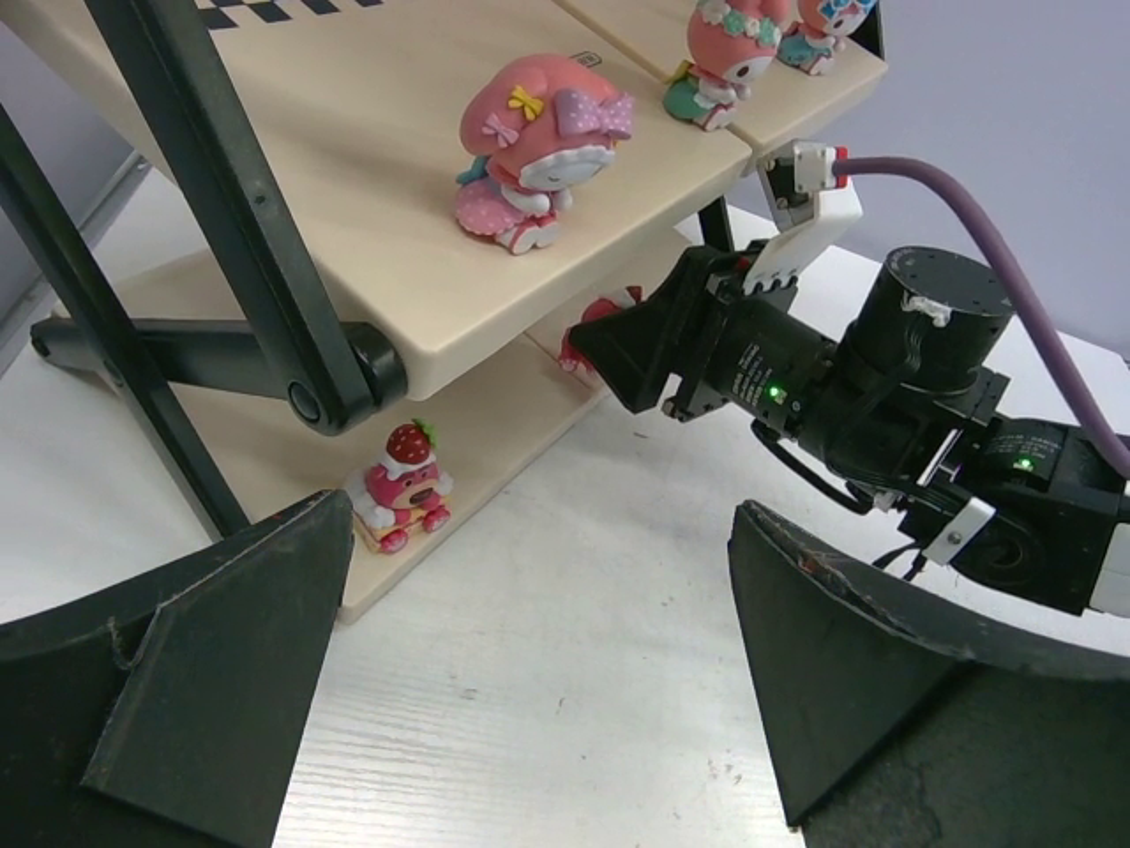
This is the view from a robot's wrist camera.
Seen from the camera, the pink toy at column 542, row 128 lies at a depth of 19.2 centimeters.
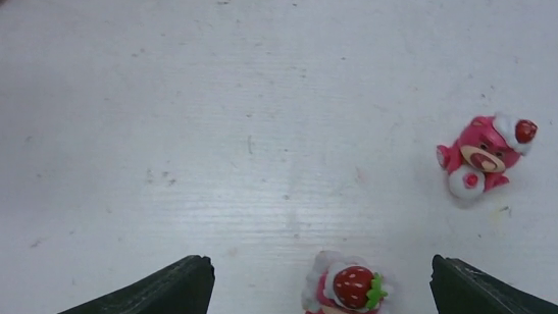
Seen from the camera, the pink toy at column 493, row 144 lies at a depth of 22.4 centimeters.
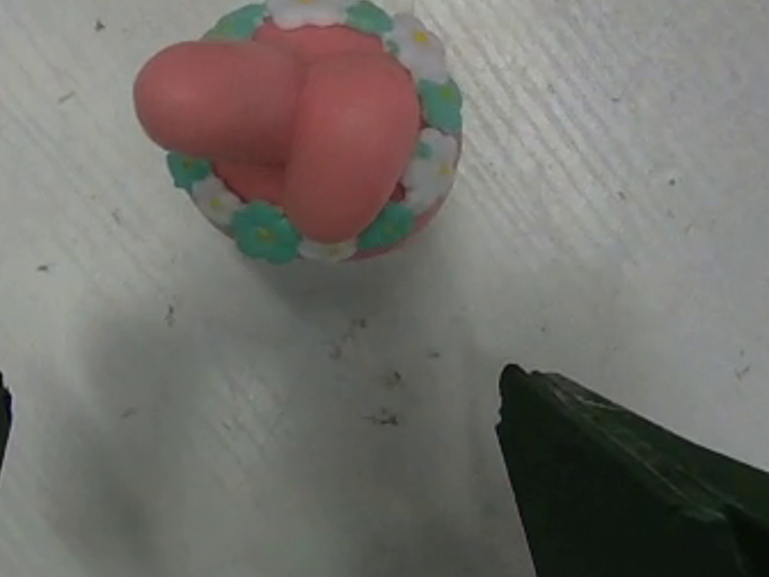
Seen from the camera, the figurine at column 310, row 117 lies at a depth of 11.0 centimeters.
